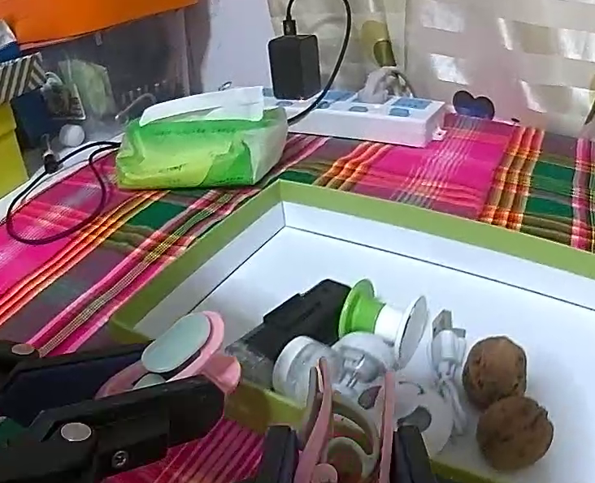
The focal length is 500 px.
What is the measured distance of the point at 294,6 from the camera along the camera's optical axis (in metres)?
0.54

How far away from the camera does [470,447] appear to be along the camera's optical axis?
178mm

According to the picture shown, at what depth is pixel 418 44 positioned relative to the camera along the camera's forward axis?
49.0 centimetres

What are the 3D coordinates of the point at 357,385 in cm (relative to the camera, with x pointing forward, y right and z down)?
(19.9, 2.4, 5.9)

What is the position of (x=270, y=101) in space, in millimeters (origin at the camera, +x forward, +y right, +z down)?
(514, -30, -149)

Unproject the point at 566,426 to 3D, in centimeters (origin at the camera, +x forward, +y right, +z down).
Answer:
(18.0, 11.5, 7.6)

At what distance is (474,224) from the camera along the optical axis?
255 mm

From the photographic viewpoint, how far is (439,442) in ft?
0.54

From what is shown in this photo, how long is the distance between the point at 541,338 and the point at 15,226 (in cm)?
41.8

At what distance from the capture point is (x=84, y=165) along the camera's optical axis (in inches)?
19.60

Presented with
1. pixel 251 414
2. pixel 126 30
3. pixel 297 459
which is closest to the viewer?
pixel 297 459

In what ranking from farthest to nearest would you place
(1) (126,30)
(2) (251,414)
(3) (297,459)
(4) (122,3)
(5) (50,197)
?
(1) (126,30)
(4) (122,3)
(5) (50,197)
(2) (251,414)
(3) (297,459)

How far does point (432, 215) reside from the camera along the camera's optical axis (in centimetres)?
26.7

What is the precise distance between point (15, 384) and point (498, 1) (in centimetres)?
48.6

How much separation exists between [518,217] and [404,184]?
0.308ft

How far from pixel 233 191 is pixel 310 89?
6.94 inches

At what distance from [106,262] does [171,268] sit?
10.3 centimetres

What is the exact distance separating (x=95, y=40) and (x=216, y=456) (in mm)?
493

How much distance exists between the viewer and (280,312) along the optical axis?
9.05 inches

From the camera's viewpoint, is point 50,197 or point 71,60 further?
point 71,60

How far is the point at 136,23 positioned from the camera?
0.54 meters

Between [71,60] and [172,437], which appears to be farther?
[71,60]

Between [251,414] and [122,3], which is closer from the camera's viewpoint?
[251,414]
